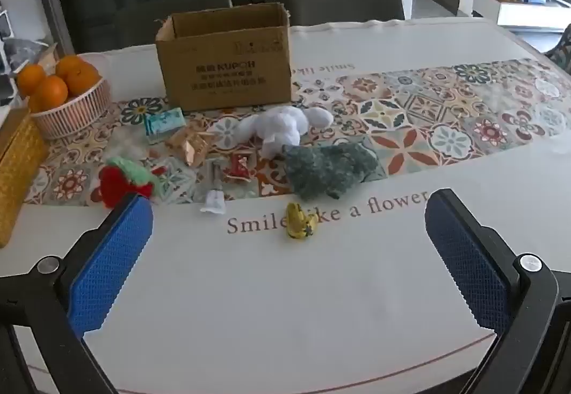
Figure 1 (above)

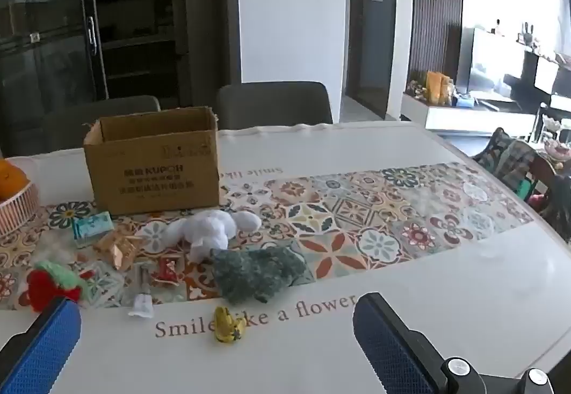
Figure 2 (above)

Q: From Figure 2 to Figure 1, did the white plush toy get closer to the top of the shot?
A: Yes.
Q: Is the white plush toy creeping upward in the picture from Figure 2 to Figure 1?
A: Yes.
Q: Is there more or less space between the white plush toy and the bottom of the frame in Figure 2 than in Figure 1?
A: Less.
